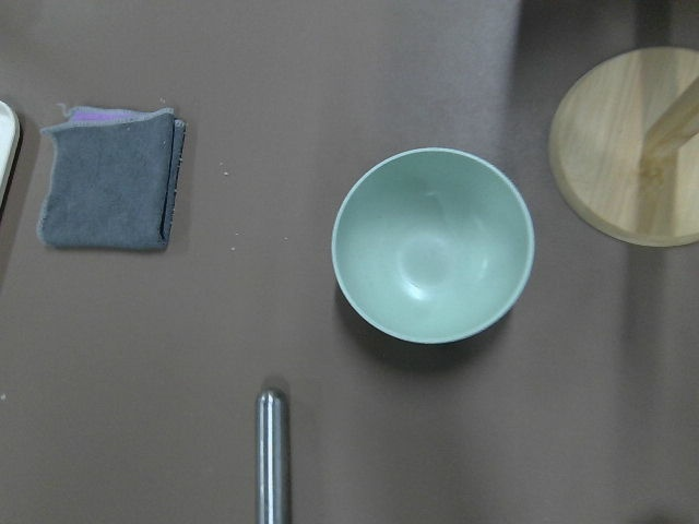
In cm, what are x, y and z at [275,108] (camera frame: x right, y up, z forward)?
(-6.5, 13.3, 44.1)

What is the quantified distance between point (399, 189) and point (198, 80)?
0.225 m

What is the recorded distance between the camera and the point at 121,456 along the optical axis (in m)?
0.415

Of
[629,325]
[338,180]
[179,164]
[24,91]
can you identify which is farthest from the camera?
[24,91]

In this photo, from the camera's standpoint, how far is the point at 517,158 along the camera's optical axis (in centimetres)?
39.4

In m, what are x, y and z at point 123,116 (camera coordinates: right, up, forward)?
(-0.206, 0.131, 0.458)

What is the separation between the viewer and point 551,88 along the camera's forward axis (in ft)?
1.306

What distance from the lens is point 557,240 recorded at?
0.379 metres

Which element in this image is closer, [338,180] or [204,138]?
[338,180]

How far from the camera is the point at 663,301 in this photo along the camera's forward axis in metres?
0.359

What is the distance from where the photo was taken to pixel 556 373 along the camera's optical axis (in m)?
0.364

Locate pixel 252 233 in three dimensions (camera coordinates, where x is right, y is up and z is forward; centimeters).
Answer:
(-8.3, 2.3, 42.6)

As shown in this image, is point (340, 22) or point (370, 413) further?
point (340, 22)

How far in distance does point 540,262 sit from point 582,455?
13.9cm

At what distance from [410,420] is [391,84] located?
0.272 metres

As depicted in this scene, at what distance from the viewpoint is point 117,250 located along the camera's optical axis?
17.62 inches

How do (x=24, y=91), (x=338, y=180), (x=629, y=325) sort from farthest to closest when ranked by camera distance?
(x=24, y=91), (x=338, y=180), (x=629, y=325)

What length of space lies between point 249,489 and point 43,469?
0.185 metres

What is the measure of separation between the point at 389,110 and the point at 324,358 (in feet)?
0.689

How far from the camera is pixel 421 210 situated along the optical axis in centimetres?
38.8

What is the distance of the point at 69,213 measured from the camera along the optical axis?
44.8 cm

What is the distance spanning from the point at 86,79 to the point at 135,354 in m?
0.269

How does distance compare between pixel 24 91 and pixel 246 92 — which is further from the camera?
pixel 24 91
